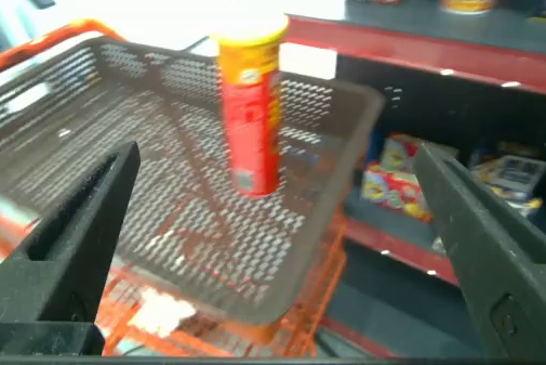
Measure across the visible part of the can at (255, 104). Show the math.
Real size ≈ 5.6 cm
Endpoints: (222, 103), (279, 106)
Size in the image = sqrt((279 - 222)^2 + (106 - 103)^2) = 57 px
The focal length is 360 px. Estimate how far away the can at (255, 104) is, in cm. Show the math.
Distance = focal length * real size / size in the image = 360 * 5.6 / 57 = 35.4 cm
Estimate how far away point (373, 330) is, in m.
0.91
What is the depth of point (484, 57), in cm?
43.9
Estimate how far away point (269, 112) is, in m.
0.34
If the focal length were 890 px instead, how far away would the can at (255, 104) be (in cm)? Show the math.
Distance = focal length * real size / size in the image = 890 * 5.6 / 57 = 87.4 cm
